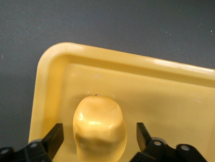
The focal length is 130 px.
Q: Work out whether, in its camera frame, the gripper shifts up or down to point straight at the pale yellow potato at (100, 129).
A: It has to go up to point at the pale yellow potato at (100, 129).
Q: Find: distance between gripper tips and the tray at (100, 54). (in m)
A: The gap is 0.099 m.
